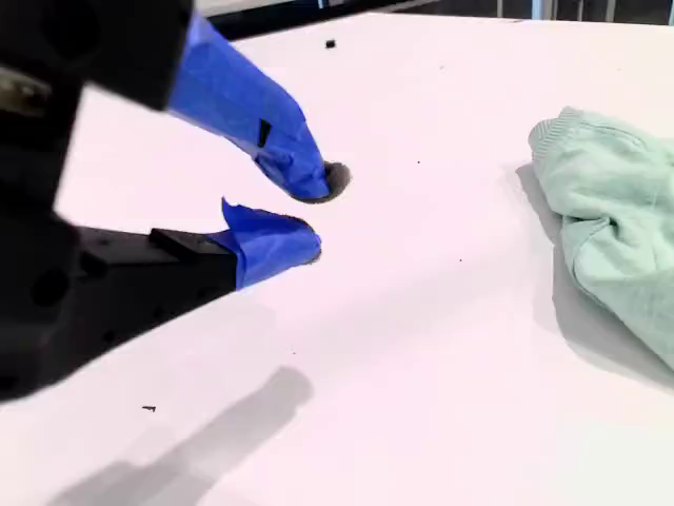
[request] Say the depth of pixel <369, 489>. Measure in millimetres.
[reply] 112
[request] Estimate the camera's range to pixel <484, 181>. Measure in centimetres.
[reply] 25.9
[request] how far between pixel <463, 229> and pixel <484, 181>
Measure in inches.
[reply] 2.3
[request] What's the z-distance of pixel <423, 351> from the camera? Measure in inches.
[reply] 5.9
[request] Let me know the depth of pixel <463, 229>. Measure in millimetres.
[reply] 215
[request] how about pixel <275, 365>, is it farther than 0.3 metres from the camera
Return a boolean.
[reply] false
